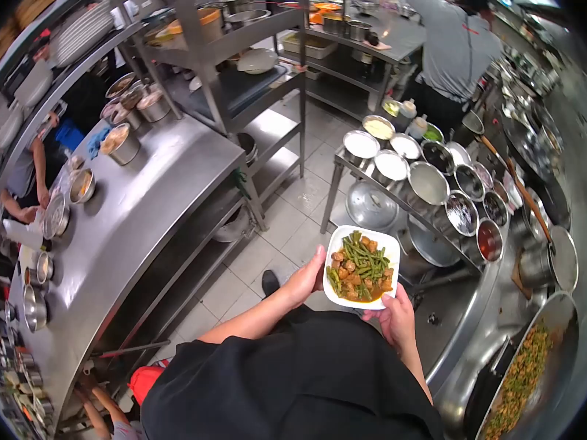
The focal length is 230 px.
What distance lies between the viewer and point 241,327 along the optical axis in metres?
0.377

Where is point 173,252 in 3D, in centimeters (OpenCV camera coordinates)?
(-52.0, 14.1, 87.6)

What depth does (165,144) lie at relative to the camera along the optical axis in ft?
2.527

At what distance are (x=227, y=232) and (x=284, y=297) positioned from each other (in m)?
0.831

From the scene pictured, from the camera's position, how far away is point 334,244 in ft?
1.403

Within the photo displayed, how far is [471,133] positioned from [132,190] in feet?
6.569

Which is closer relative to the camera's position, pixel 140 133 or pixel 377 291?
pixel 377 291

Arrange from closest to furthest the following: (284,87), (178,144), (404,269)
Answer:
(178,144) → (284,87) → (404,269)

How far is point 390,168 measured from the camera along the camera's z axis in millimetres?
695

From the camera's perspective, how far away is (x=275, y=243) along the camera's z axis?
1.548 meters

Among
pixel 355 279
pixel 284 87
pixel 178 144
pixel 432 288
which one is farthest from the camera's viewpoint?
pixel 432 288

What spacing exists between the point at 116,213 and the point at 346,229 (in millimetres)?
798

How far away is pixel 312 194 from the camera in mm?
1653

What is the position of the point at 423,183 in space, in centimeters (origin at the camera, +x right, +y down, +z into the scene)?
(44.3, -12.4, 66.9)

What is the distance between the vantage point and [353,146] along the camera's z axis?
0.729 metres

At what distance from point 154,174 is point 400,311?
862 mm

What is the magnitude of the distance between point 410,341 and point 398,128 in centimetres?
73.1

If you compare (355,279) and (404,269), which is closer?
(355,279)

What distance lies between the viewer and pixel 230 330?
0.377 m

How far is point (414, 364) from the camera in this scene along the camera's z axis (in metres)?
0.320

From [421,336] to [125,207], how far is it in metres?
1.550

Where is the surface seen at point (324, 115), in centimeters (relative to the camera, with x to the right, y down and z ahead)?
(28.2, -94.9, 188.9)

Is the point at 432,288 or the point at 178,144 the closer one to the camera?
the point at 178,144
